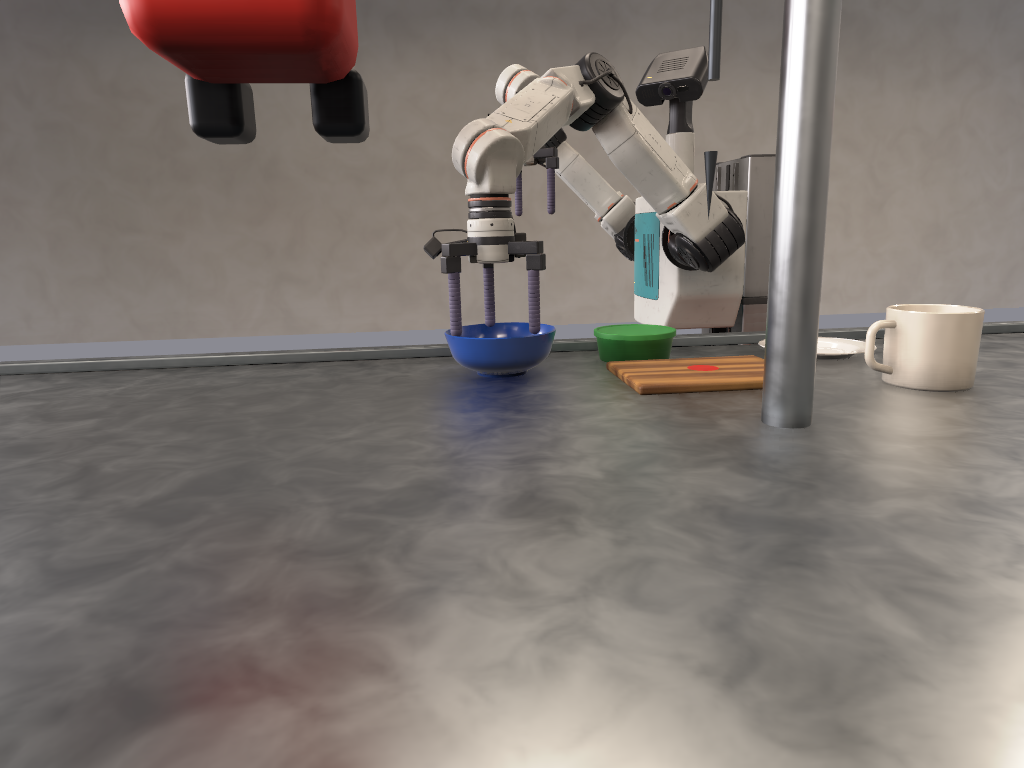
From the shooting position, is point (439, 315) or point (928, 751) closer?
point (928, 751)

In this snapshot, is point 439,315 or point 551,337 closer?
point 551,337

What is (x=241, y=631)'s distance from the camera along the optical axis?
1.236 ft

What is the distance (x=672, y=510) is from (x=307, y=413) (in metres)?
0.493

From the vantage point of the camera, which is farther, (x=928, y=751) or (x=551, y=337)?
(x=551, y=337)

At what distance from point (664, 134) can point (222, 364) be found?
23.932ft

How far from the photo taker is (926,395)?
86.0 cm

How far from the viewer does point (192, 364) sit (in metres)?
1.164

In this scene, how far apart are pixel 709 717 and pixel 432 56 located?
7769mm

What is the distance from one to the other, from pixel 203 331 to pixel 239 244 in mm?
1026

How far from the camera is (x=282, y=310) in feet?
24.668

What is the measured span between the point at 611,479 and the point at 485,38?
7.548 m

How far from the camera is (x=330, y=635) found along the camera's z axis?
1.217ft

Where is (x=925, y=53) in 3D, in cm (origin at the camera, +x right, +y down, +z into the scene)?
(462.7, -369.9, 772.3)

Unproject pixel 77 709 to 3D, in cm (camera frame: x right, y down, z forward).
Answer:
(-19.9, 14.9, 31.7)

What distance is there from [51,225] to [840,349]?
8.086m

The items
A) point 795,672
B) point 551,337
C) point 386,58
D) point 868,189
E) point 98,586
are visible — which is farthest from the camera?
point 868,189

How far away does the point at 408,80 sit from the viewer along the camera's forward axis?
282.60 inches

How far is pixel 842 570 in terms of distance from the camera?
1.404 ft

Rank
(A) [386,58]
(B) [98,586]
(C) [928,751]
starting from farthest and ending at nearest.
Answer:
(A) [386,58], (B) [98,586], (C) [928,751]

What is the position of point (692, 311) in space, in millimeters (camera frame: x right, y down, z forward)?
(398, -160, 1521)

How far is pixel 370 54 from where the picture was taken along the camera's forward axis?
7.086 metres

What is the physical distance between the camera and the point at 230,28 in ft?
2.639
